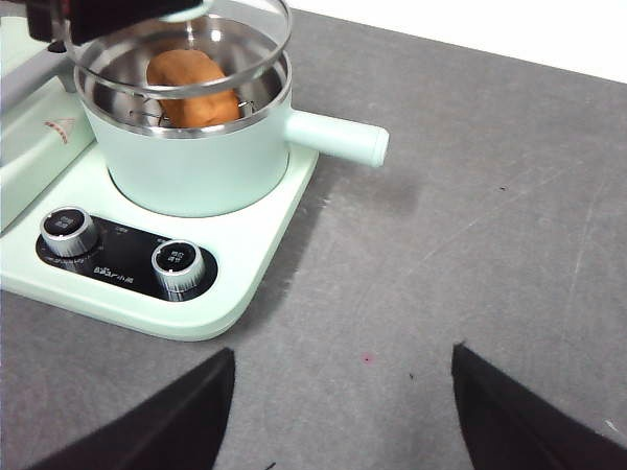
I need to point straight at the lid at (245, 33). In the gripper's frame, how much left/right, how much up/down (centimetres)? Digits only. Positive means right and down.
[-8.1, -9.7]
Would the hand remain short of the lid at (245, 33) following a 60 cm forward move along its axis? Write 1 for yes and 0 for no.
0
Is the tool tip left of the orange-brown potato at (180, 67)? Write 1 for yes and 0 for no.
0
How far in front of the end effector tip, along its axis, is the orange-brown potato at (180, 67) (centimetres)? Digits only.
28.1
